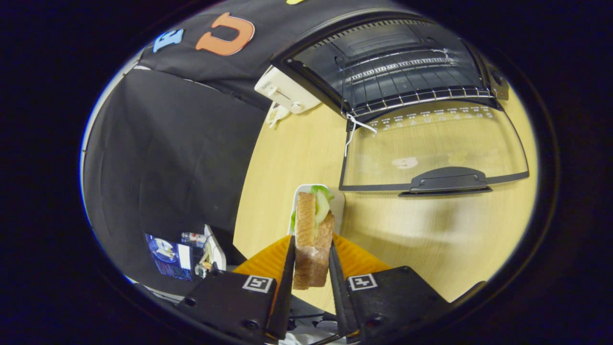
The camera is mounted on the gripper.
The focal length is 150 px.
<question>From the camera, how far is the light wooden tabletop at [431, 239]?</question>
<answer>Estimated at 4.8 in.</answer>
<question>From the camera, how far is the spot at pixel [360, 168]?</question>
<answer>Estimated at 8.7 in.</answer>
<question>From the camera, how far is the small white plate at [338, 203]?</question>
<answer>Estimated at 8.2 in.</answer>
